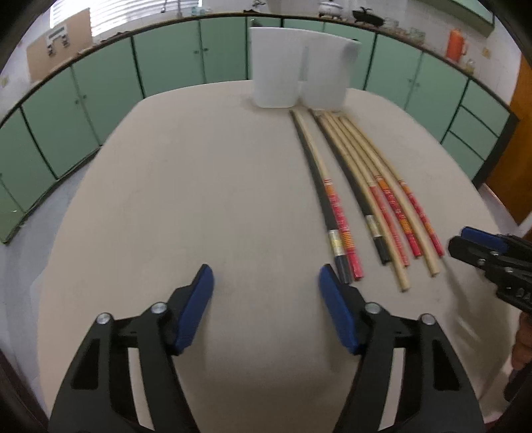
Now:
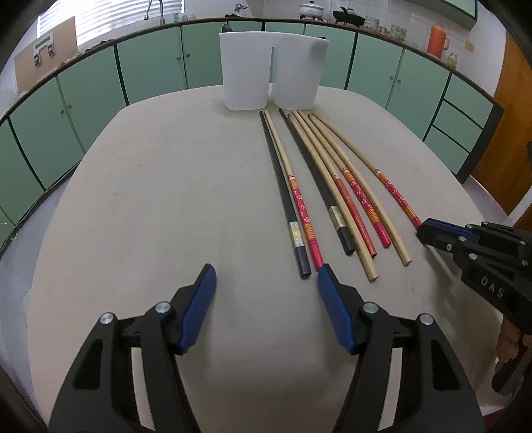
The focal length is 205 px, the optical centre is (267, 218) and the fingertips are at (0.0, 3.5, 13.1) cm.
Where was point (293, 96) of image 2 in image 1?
[322, 96]
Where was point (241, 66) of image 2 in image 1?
[272, 62]
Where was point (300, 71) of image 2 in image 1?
[330, 71]
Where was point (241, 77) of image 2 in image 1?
[272, 74]
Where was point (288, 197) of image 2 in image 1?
[325, 203]
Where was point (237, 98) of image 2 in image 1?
[267, 95]
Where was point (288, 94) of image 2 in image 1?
[317, 94]
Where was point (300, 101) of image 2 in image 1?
[328, 102]
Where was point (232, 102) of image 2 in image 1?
[262, 99]
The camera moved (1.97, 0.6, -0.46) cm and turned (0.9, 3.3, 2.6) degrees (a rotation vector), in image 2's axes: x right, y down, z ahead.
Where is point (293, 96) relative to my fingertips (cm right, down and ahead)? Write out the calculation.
Match in image 1: (322, 96)
Lens distortion: too large to triangulate
Depth ≈ 26.4 cm
Right of the camera ≈ 3.8 cm
Down from the camera ≈ -18.2 cm
From the fingertips = (right, down, depth) − fingertips = (3.8, -18.2, 26.4) − (0.0, 3.5, 13.1) = (3.8, -21.7, 13.3) cm
Is that point where the fingertips would close? no
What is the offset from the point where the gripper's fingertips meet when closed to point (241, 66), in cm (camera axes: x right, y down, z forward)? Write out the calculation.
Match in image 1: (272, 62)
Lens distortion: too large to triangulate
Depth ≈ 21.4 cm
Right of the camera ≈ -3.5 cm
Down from the camera ≈ -20.2 cm
From the fingertips = (right, down, depth) − fingertips = (-3.5, -20.2, 21.4) − (0.0, 3.5, 13.1) = (-3.5, -23.7, 8.3) cm
Is that point where the fingertips would close? no
